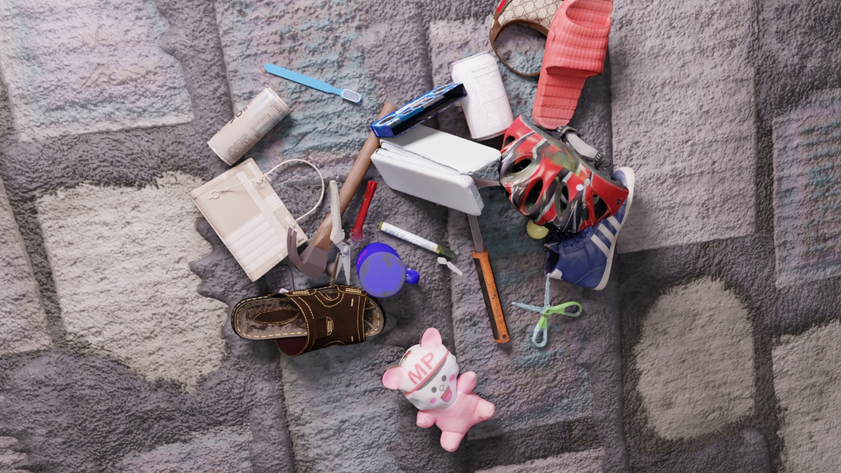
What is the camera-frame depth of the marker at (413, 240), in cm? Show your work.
Edges: (379, 225), (455, 256)
Real span across the view ≈ 14.8 cm
Span in the image = √((455 − 379)² + (256 − 225)²) = 82 px
Focal length ≈ 600 px
Distance from the camera = focal length × real span ÷ span in the image = 600 × 14.8 ÷ 82 = 108.3 cm
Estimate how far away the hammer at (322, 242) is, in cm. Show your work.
Edges: (386, 101), (309, 276)
Real span across the view ≈ 32.5 cm
Span in the image = √((386 − 309)² + (276 − 101)²) = 191 px
Distance from the camera = focal length × real span ÷ span in the image = 600 × 32.5 ÷ 191 = 102.1 cm
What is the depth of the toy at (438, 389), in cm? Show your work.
Edges: (405, 352), (470, 427)
Real span across the view ≈ 18.3 cm
Span in the image = √((470 − 405)² + (427 − 352)²) = 99 px
Distance from the camera = focal length × real span ÷ span in the image = 600 × 18.3 ÷ 99 = 110.9 cm
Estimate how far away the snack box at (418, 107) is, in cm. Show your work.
Edges: (374, 135), (463, 85)
Real span across the view ≈ 16.8 cm
Span in the image = √((463 − 374)² + (135 − 85)²) = 102 px
Distance from the camera = focal length × real span ÷ span in the image = 600 × 16.8 ÷ 102 = 98.8 cm
